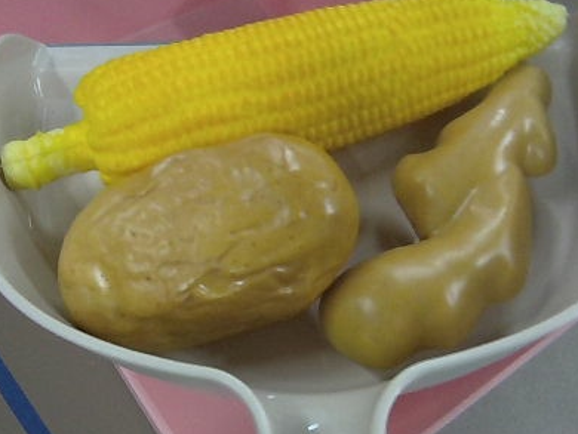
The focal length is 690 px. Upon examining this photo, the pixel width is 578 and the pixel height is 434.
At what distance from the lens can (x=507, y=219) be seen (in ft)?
0.671

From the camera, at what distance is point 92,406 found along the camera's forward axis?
375mm

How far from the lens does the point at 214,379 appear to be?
14.7 centimetres

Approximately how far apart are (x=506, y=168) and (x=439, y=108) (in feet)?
0.100

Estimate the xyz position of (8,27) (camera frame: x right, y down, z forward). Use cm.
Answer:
(-15.7, -10.6, 39.2)

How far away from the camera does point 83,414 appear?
373mm

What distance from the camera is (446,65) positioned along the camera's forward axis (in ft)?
0.710

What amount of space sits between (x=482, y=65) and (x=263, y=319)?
0.108m

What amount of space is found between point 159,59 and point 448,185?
9.2 centimetres

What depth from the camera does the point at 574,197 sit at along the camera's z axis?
0.738ft

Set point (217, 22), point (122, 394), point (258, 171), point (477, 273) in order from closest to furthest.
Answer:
point (258, 171) → point (477, 273) → point (122, 394) → point (217, 22)

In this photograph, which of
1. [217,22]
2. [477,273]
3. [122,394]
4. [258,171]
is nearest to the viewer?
[258,171]

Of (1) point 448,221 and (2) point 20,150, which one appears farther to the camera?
(1) point 448,221

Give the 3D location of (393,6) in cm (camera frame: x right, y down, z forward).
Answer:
(3.2, -6.4, 21.6)

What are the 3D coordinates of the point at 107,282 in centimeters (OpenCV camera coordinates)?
(-4.3, 1.6, 16.3)

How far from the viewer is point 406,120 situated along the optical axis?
0.220m

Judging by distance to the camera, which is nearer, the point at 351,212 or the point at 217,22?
the point at 351,212

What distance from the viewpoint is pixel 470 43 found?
21.8cm

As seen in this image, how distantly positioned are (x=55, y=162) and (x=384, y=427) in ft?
0.349

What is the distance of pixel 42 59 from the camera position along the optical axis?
0.216 metres

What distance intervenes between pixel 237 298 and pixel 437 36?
104 mm

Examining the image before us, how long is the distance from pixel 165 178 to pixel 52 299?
0.043m
